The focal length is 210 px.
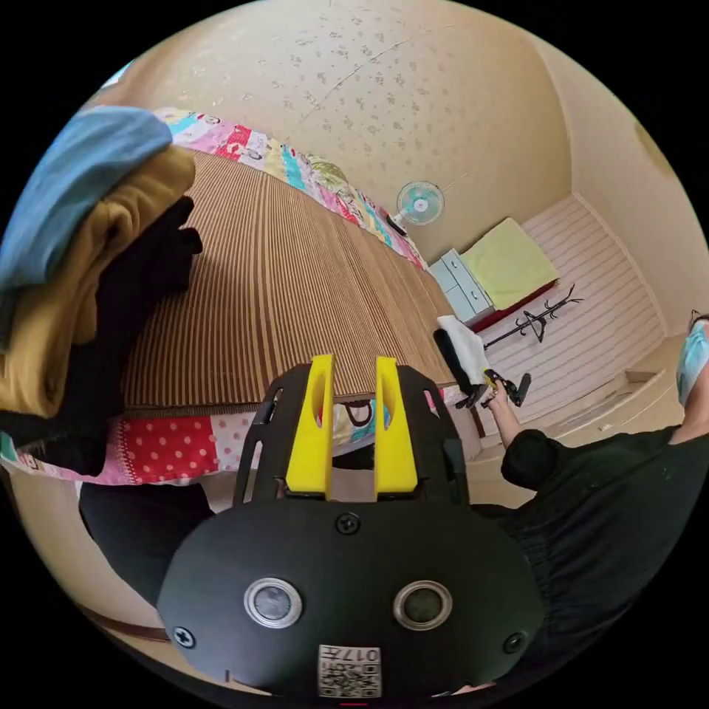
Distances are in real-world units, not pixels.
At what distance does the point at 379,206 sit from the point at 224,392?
196.2 cm

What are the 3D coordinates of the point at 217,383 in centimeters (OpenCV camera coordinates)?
(-18.7, 2.8, 24.3)

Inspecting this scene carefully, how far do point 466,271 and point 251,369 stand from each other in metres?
2.757

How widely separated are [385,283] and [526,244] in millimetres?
2537

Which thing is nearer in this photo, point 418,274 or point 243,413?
point 243,413

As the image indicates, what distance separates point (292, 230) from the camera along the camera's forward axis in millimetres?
510

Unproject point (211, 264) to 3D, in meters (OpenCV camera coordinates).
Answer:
(-0.261, -0.177, 0.296)

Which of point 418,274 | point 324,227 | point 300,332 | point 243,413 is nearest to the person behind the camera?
point 243,413

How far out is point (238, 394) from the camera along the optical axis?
25.8 centimetres

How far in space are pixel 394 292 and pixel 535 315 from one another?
2504 millimetres

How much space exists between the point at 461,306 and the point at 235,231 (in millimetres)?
2556

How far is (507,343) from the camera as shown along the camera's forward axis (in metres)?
2.391

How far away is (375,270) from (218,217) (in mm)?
579

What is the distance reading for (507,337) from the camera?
7.791 feet

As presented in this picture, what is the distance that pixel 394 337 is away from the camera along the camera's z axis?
24.88 inches

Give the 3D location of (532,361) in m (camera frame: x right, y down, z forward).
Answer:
(2.293, -0.018, 2.152)

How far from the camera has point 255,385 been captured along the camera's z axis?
0.281 metres

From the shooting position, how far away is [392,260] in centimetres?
97.8

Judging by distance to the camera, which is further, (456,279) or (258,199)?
(456,279)

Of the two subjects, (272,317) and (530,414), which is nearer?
(272,317)

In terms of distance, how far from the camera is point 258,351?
309mm

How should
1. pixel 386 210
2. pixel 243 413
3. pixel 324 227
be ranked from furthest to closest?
pixel 386 210 > pixel 324 227 > pixel 243 413

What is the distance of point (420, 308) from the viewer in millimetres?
937
